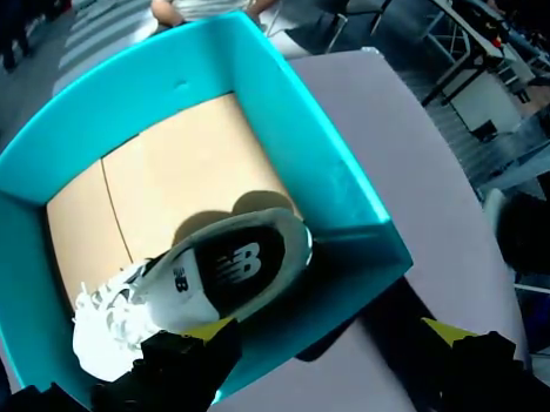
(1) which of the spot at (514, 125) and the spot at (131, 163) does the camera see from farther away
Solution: spot at (514, 125)
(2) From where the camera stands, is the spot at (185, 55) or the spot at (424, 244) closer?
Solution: spot at (185, 55)
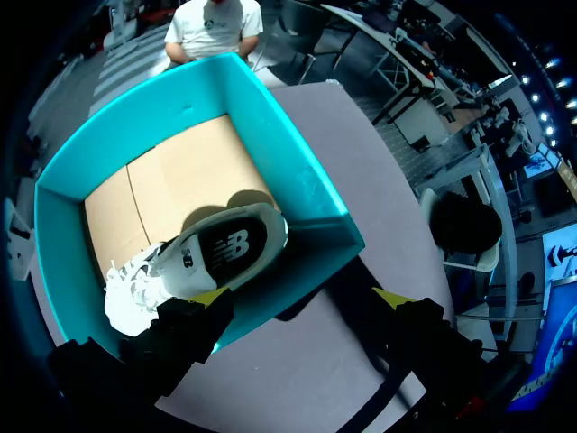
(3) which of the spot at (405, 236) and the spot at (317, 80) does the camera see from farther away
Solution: spot at (317, 80)
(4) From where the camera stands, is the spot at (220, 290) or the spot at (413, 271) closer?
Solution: spot at (220, 290)
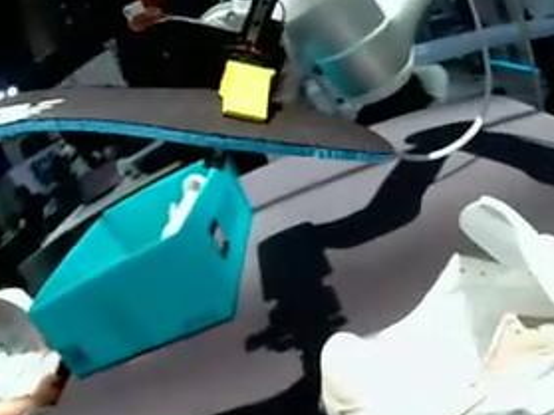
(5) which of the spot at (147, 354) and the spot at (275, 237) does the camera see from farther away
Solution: spot at (275, 237)
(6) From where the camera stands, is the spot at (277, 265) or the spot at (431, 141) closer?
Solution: spot at (277, 265)
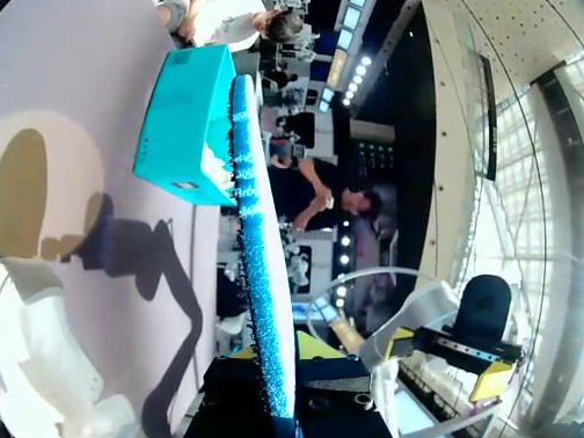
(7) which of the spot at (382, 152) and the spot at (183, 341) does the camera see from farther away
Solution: spot at (382, 152)
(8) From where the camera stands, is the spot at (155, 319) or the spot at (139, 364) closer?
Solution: spot at (139, 364)
